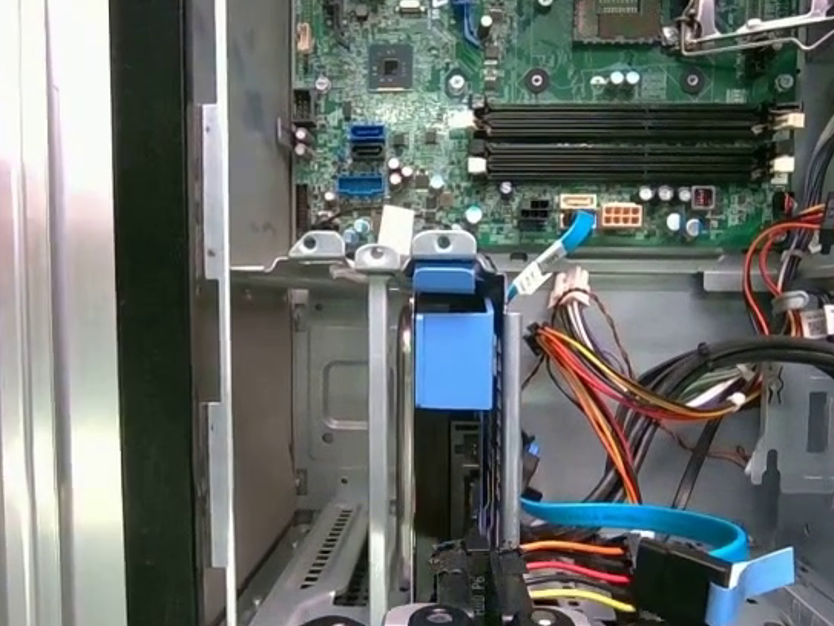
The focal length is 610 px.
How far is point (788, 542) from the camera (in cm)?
30.2
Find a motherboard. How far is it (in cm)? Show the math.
Pixel: (486, 103)
Opposite edges: (293, 112), (796, 112)
Span in pixels = 796 − 293 = 503 px
True span ≈ 24.0 cm
Distance from the camera = focal length × true span ÷ span in pixels = 610 × 24.0 ÷ 503 = 29.1 cm
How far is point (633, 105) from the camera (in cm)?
29.5
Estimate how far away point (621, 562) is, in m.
0.175
